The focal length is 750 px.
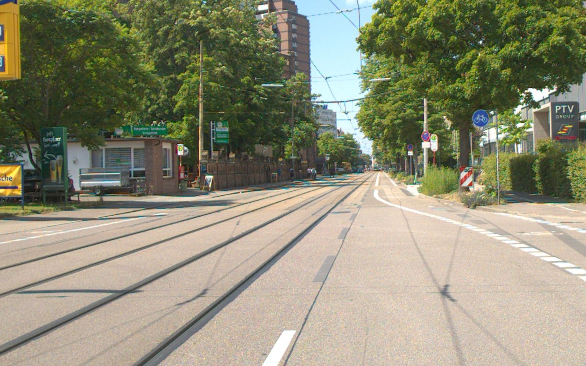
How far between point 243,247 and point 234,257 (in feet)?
6.58

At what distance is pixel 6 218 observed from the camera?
27845 mm

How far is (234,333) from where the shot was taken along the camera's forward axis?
724cm

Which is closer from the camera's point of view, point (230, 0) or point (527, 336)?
point (527, 336)

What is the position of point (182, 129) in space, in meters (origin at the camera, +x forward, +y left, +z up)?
(63.05, 9.08, 4.22)

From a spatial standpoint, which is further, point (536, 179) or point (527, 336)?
point (536, 179)

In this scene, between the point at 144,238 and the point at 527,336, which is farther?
the point at 144,238

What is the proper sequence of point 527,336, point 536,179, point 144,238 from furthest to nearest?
point 536,179 > point 144,238 > point 527,336

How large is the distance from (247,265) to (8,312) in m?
4.33

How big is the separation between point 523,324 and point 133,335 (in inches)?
144

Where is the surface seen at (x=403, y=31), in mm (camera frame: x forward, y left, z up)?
(32701, -4833, 6355)

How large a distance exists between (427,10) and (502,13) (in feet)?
10.3

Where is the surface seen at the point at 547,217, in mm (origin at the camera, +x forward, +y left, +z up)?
(20385, -7033, -912)

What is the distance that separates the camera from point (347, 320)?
7505 millimetres

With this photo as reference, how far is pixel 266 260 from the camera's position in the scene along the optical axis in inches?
517

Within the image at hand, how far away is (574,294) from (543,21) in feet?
66.6

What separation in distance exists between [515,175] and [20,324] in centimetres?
3345

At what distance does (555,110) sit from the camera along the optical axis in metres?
53.2

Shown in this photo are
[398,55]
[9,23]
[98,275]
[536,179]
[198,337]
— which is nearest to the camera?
[198,337]

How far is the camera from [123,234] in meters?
20.4

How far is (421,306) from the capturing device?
7.98 m

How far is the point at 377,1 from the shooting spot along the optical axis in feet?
106

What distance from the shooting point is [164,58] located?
72034 millimetres
